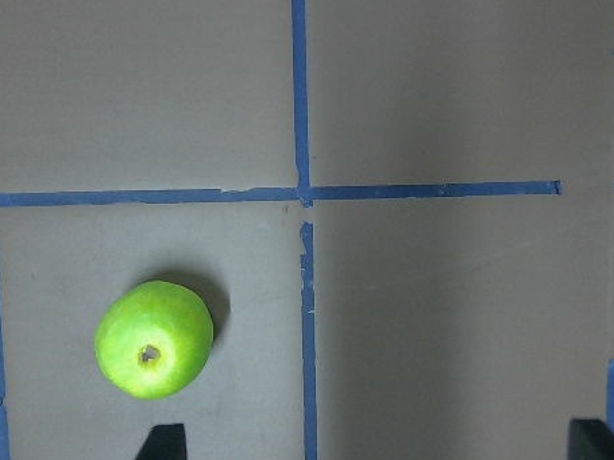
Can you estimate how wide the green apple actually is? [inches] About 3.1 inches
Estimate how far from the lens the green apple is. [inches] About 16.6 inches
